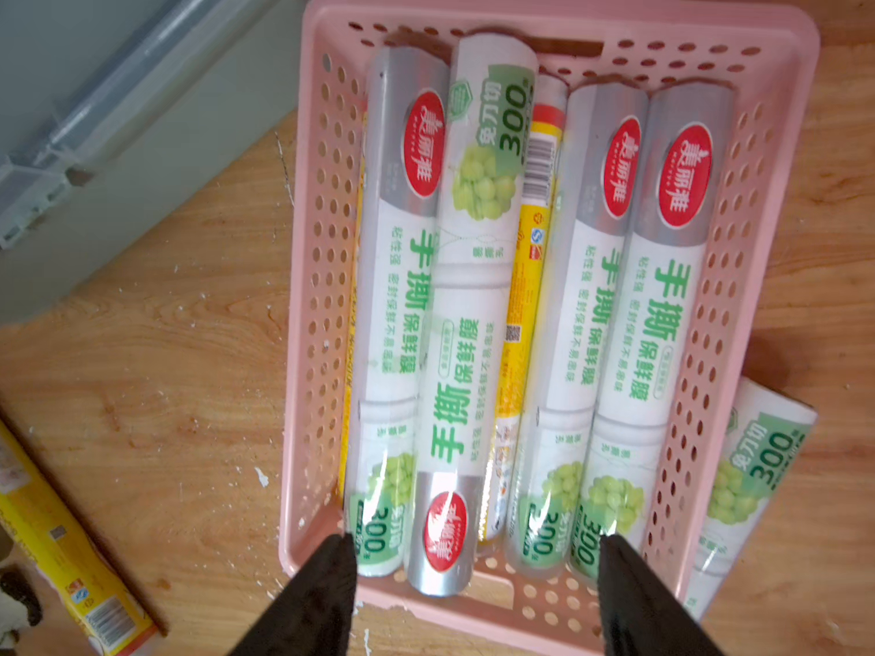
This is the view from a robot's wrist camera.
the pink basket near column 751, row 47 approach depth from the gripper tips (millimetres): 162
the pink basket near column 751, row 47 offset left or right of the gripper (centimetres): right by 12.6
